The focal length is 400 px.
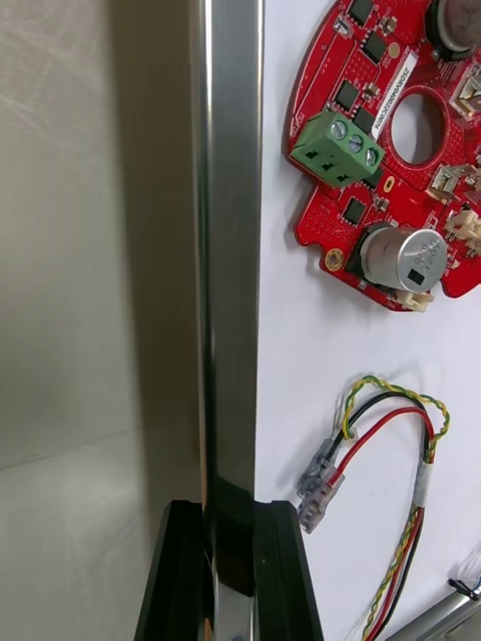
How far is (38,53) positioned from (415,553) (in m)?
0.256

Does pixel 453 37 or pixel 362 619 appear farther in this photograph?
pixel 362 619

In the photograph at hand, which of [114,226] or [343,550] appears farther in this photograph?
[343,550]

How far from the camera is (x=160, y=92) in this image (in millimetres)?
83

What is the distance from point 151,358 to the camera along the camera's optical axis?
0.329ft

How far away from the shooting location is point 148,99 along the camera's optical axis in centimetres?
8.2

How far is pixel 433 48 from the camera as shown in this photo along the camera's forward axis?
0.360 ft

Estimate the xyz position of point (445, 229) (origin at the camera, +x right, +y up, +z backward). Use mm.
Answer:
(69, 29, -127)

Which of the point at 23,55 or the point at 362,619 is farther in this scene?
the point at 362,619

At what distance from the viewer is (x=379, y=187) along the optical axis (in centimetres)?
11.5

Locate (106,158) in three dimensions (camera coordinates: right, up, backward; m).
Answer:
(-0.026, 0.034, -0.082)

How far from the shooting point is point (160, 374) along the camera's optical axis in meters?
0.103

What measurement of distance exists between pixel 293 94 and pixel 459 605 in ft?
0.975

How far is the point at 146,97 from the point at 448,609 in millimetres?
307

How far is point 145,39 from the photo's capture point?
0.079m

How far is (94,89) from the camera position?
7.7 cm
